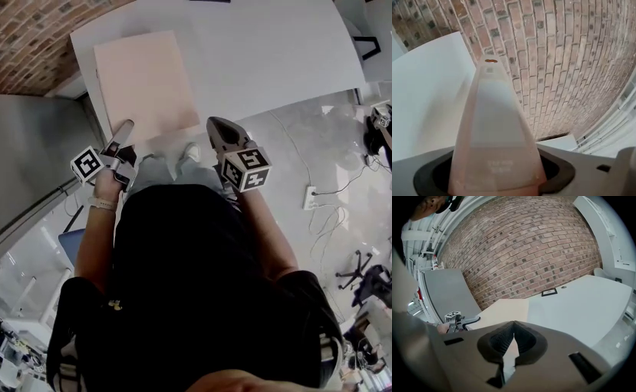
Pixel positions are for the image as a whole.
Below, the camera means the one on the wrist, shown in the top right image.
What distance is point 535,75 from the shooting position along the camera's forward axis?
63.9 cm

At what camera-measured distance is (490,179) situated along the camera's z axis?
56mm

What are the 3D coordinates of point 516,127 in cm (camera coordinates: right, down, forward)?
(0.4, 3.3, 9.9)

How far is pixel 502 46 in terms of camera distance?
0.46 metres

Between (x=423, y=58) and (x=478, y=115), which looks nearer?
(x=478, y=115)

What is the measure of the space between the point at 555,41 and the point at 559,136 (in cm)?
185.3

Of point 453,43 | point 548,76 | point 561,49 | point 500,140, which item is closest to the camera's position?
point 500,140

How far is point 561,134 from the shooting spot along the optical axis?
66.69 inches

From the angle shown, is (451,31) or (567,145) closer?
(451,31)

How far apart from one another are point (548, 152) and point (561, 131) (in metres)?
1.74

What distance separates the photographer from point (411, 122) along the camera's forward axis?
0.10 meters

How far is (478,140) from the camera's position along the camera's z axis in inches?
3.14

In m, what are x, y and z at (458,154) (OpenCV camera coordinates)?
(-0.049, 0.053, 0.065)

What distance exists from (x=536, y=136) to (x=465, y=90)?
1.52 metres

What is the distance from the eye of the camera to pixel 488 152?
0.07 metres

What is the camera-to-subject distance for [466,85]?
14.46 inches

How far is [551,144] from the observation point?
1535 millimetres

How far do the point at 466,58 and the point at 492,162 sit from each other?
0.49 metres

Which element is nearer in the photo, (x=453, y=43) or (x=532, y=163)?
(x=532, y=163)

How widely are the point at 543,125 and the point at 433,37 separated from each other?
4.742ft

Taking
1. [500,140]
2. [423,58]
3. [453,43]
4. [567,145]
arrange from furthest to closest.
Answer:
[567,145]
[453,43]
[423,58]
[500,140]

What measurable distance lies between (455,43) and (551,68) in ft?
1.94

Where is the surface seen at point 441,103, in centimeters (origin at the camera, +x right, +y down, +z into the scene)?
(-19.9, 1.5, 19.9)
